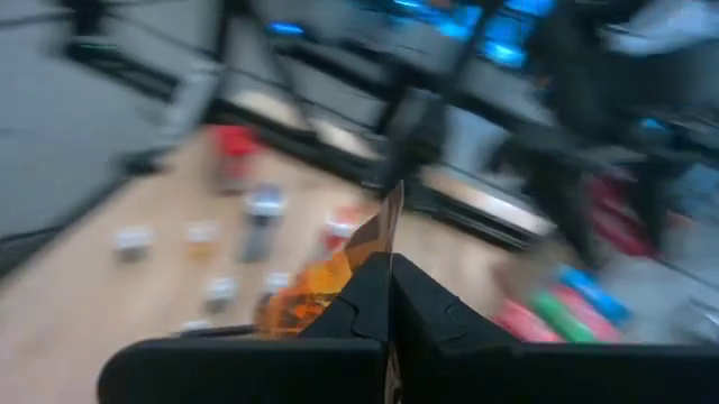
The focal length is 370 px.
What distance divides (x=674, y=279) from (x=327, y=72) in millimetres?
3302

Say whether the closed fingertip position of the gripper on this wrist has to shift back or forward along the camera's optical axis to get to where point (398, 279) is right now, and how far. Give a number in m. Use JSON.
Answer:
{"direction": "back", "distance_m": 0.024}

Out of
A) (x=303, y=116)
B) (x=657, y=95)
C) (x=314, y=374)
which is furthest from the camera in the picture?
(x=303, y=116)

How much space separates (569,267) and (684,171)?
25.5 centimetres

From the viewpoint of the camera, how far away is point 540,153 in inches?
8.70

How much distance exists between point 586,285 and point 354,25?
3.127 feet

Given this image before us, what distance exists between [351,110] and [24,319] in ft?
2.489

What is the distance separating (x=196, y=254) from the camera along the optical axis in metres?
0.432

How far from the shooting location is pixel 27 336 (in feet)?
1.017

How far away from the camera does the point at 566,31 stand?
25.5 centimetres

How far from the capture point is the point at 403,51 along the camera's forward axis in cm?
94.3

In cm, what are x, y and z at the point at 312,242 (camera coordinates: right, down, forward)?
(-6.3, 5.4, 51.9)

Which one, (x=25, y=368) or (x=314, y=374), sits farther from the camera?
(x=25, y=368)

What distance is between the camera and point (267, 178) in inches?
23.02

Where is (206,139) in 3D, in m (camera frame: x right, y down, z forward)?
(-0.250, -0.108, 0.601)

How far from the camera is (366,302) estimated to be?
2.85 inches

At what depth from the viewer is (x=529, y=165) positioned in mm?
234

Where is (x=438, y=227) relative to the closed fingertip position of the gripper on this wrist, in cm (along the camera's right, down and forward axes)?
(13.8, 2.2, 55.5)

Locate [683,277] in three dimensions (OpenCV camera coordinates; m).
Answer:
(2.647, 0.591, 2.923)

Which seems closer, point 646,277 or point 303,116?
point 303,116

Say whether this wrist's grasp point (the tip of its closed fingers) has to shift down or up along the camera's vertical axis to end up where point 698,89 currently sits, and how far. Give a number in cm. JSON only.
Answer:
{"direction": "up", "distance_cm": 8.6}

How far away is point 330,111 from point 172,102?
1.185ft

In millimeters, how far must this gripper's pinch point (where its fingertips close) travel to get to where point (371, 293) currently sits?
33

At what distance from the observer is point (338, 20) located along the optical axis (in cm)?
111.8

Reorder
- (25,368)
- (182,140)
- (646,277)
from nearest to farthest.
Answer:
1. (25,368)
2. (182,140)
3. (646,277)

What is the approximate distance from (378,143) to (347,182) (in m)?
0.153

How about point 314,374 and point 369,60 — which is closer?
point 314,374
